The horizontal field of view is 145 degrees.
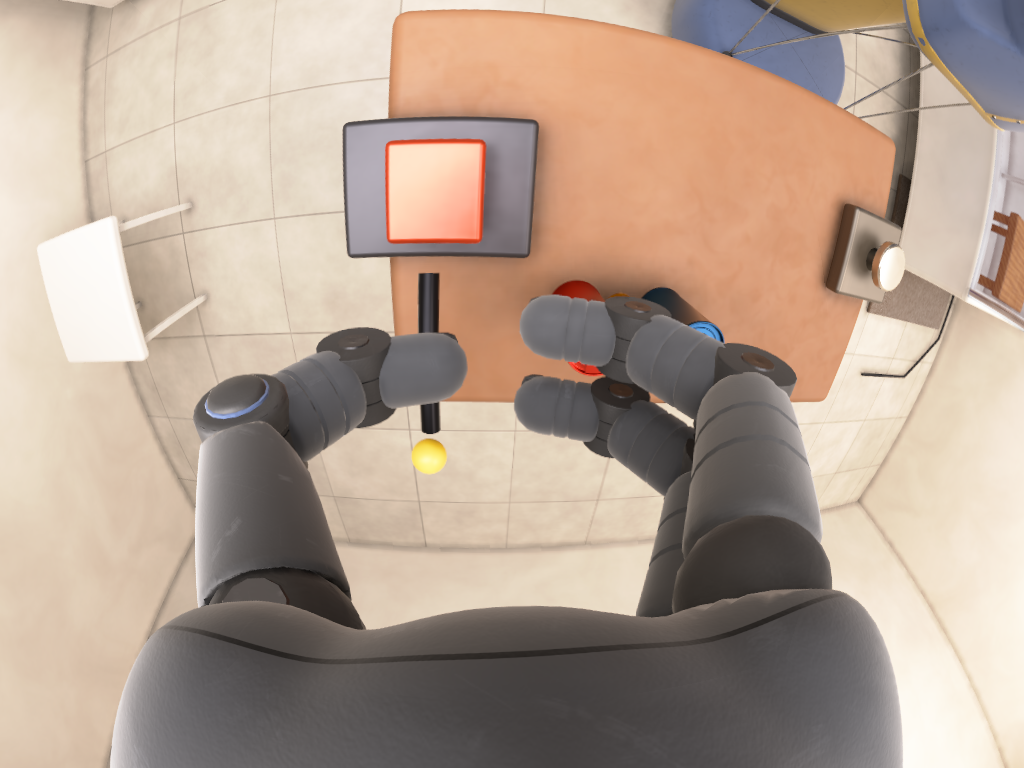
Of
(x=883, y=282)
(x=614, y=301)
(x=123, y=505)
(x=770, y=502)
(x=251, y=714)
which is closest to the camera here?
(x=251, y=714)

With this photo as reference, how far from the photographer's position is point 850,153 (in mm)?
294

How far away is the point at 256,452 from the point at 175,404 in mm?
1831

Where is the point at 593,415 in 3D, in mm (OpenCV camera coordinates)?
(27, 10, 131)

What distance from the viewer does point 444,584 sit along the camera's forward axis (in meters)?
1.614

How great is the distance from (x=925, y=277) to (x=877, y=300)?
3.736ft

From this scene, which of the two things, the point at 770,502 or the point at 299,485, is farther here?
the point at 299,485

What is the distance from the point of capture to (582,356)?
0.398 ft

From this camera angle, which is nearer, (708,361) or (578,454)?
(708,361)

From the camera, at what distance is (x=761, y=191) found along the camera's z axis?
32.6 centimetres

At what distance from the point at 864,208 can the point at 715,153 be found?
0.779 feet

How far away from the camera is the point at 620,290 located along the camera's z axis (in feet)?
1.244

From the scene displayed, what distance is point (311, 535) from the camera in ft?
0.201

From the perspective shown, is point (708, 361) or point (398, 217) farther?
point (398, 217)

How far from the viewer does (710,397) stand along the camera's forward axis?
0.281 feet

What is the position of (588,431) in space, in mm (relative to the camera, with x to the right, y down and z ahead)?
(26, 16, 133)

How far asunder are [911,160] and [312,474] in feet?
9.414

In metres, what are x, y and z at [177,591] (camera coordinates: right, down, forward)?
(-1.602, 0.994, 1.289)

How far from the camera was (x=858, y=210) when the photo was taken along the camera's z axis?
30.7 cm

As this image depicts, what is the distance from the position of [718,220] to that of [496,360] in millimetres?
269

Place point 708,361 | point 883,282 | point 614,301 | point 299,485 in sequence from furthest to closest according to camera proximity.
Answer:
point 883,282, point 614,301, point 708,361, point 299,485

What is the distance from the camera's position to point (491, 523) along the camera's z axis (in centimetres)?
170.9

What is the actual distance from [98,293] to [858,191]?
5.044 ft
